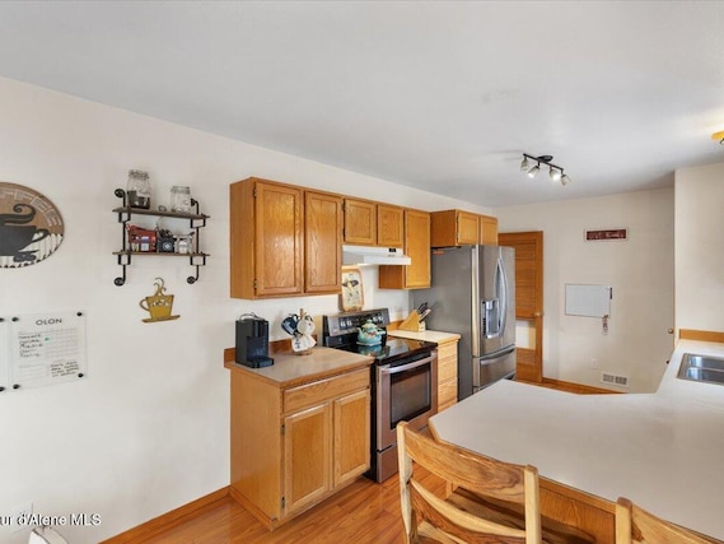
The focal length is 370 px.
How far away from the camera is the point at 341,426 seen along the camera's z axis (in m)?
2.49

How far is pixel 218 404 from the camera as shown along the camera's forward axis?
2535 millimetres

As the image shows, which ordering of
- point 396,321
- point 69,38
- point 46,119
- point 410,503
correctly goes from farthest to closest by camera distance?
point 396,321 > point 46,119 > point 69,38 > point 410,503

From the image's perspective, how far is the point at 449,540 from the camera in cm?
112

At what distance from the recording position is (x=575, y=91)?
1838 mm

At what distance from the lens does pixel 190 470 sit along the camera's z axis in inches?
94.5

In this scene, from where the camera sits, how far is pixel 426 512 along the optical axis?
114 cm

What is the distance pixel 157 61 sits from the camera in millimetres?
1654

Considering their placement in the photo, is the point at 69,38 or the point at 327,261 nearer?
the point at 69,38

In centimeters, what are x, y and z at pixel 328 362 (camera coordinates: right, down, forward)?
(-22, 61, 256)

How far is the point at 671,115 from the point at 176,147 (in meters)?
2.94

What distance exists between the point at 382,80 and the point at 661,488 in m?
1.85

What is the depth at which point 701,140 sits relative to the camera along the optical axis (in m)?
2.49

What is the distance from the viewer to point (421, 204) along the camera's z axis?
4.16 m

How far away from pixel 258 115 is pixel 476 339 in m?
2.68

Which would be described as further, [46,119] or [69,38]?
[46,119]

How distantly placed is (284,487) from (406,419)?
1083 mm

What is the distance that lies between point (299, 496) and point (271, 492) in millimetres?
170

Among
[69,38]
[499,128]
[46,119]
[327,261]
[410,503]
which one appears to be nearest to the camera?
[410,503]

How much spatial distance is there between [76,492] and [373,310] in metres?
2.33

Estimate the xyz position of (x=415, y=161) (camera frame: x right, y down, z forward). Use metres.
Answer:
(0.44, -0.91, 3.06)

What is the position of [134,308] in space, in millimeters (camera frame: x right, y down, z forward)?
(-1294, 211, 2193)
